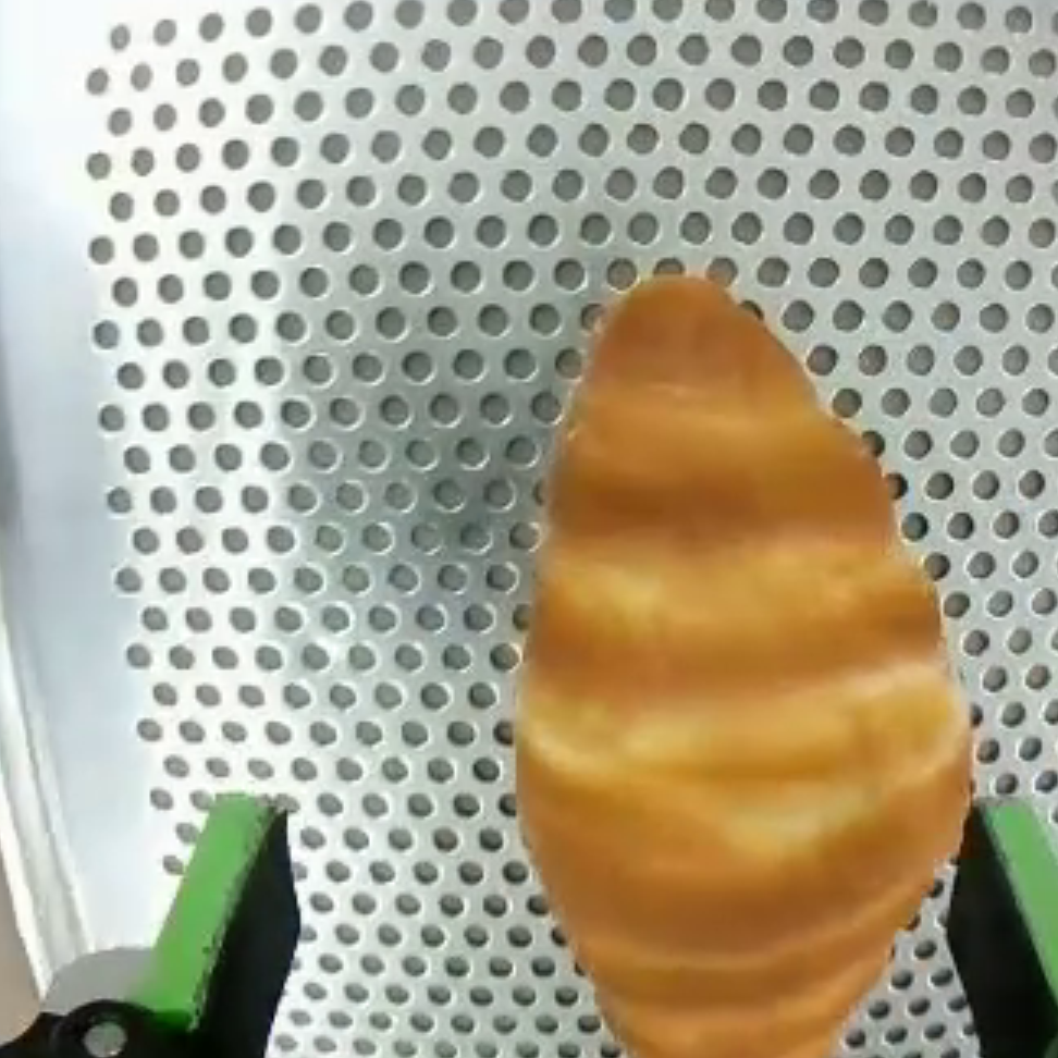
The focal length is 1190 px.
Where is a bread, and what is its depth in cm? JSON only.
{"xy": [739, 703], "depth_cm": 15.2}
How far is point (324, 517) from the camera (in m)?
0.191
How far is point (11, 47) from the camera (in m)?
0.171
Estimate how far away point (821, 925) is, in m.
0.160
